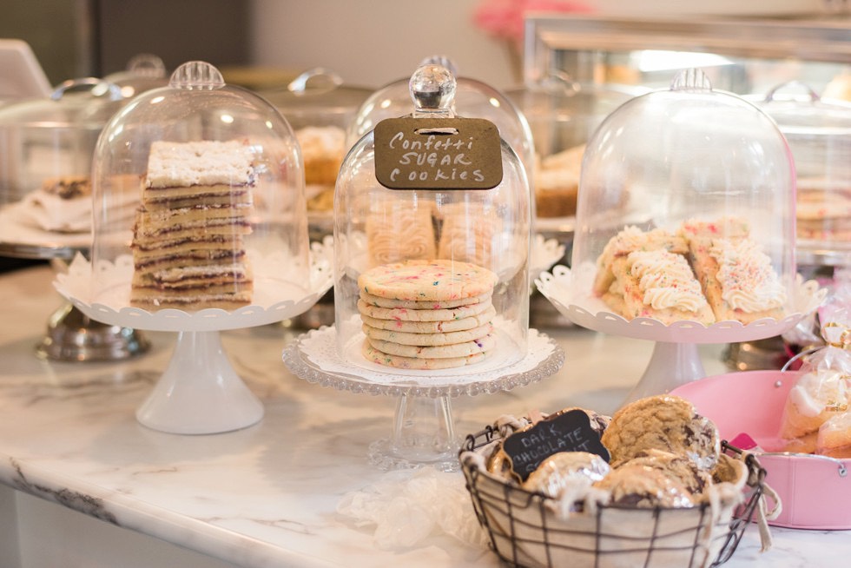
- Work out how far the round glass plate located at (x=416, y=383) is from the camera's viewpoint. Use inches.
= 48.3
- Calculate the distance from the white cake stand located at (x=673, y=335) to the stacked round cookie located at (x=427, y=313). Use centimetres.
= 22.0
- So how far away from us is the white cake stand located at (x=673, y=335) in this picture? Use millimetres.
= 1325
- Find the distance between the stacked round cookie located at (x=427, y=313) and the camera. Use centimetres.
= 125.7
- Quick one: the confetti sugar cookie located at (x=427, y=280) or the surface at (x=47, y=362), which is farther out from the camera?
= surface at (x=47, y=362)
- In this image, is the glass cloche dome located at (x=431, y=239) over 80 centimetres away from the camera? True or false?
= true
